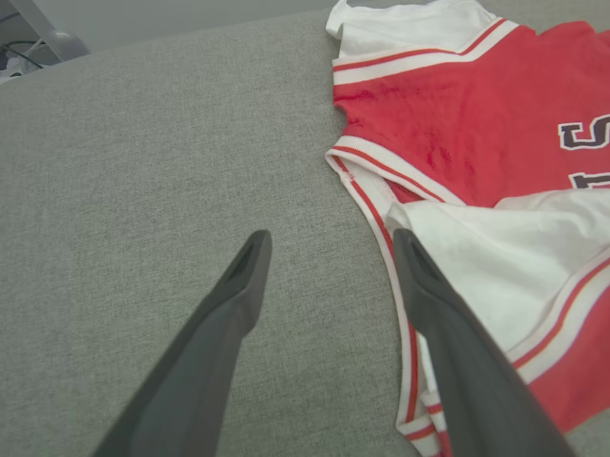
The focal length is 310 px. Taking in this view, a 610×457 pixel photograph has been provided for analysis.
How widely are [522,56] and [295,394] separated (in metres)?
0.277

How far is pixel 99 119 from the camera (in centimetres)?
22.8

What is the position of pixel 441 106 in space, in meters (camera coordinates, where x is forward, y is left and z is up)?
(0.199, -0.091, 0.082)

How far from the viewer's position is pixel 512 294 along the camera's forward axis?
0.153 metres

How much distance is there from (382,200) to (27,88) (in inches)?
12.23

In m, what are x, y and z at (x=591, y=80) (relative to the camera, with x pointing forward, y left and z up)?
(0.208, -0.213, 0.110)

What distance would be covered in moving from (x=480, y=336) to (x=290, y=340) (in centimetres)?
11.3

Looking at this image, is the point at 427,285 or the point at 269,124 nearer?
the point at 427,285

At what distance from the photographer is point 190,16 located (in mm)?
458

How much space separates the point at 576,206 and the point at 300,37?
230mm

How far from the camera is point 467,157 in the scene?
0.626 feet

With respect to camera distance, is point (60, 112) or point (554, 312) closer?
point (554, 312)

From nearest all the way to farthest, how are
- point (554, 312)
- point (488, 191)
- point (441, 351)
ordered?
point (441, 351) → point (554, 312) → point (488, 191)

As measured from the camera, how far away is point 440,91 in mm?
202

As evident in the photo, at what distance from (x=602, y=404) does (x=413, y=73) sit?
0.705 ft

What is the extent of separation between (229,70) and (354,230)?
6.43 inches

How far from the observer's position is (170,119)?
8.68 inches

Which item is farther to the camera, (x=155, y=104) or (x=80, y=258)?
(x=155, y=104)

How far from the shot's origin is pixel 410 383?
0.153 metres

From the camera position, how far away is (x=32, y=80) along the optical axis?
0.870 ft

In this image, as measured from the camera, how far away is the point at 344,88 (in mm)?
208

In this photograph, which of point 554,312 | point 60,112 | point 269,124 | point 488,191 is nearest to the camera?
point 554,312

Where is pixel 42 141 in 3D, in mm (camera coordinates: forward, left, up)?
(225, 191, 63)
